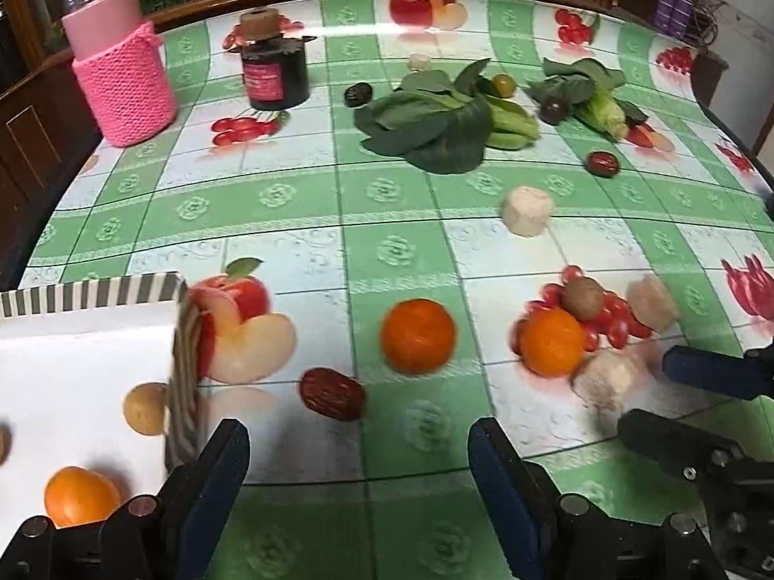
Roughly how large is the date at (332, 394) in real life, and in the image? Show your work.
Physical size: about 2.9 cm
Edge pixels: (299, 380), (364, 407)
Size in the image = sqrt((364 - 299)^2 + (407 - 380)^2) = 70 px
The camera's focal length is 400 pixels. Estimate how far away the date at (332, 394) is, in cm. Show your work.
Distance from the camera = focal length * physical size / size in the image = 400 * 2.9 / 70 = 16.6 cm
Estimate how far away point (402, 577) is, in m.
0.129
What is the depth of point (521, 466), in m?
0.086
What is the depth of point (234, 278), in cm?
20.9
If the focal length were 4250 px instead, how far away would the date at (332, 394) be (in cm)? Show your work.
Distance from the camera = focal length * physical size / size in the image = 4250 * 2.9 / 70 = 176.1 cm
